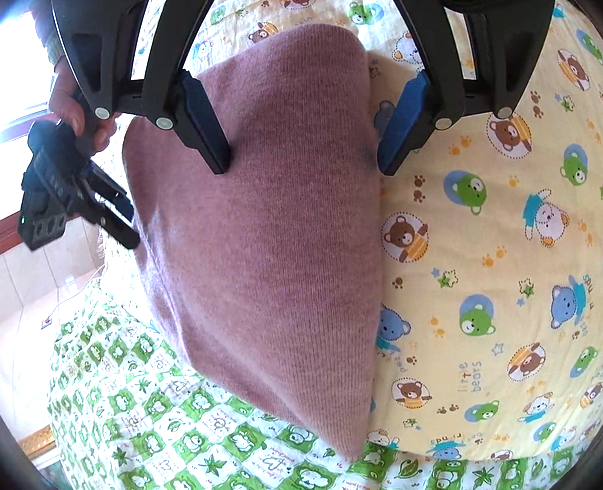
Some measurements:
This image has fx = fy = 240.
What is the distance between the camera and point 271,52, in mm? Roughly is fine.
roughly 105 mm
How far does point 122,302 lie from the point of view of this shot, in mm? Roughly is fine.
roughly 403 mm
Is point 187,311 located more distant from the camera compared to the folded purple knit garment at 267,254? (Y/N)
Y
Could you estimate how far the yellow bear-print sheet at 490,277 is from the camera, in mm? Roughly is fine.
roughly 110 mm
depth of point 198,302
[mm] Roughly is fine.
roughly 166 mm
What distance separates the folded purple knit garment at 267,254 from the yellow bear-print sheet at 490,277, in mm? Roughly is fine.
roughly 134 mm
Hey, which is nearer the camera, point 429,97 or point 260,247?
point 429,97
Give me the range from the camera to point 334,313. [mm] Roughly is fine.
roughly 119 mm
